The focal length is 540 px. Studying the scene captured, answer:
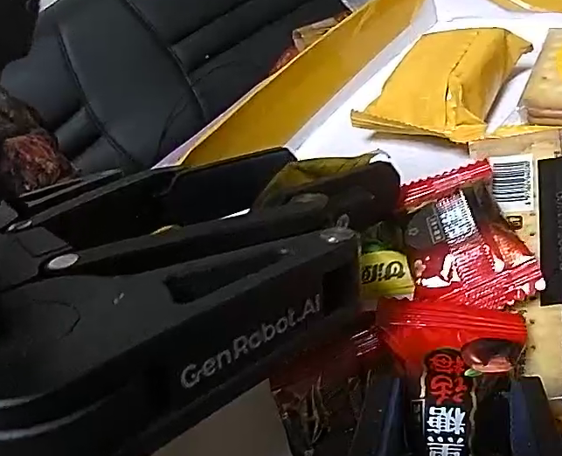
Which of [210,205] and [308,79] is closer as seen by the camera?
[210,205]

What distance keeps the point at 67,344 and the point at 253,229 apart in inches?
1.99

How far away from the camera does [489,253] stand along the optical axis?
13.6 cm

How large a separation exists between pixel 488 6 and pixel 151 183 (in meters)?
0.248

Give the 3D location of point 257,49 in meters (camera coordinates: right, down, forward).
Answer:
(-0.066, -0.376, 1.112)

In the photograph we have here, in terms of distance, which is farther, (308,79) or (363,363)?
(308,79)

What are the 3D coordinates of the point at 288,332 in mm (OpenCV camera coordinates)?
(1, 19, 96)

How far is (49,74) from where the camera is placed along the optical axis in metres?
1.002

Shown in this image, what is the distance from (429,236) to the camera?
0.491 feet

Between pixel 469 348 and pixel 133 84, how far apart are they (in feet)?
3.429

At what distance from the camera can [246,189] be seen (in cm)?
18.5

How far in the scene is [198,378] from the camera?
3.30 inches

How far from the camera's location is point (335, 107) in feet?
0.965

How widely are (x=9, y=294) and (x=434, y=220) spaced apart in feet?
0.377

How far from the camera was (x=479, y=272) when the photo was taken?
13.5 centimetres

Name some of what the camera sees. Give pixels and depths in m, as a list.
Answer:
- small red candy wrapper (451, 395): 0.111 m

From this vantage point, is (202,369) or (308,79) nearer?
(202,369)

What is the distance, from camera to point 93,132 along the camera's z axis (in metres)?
1.038
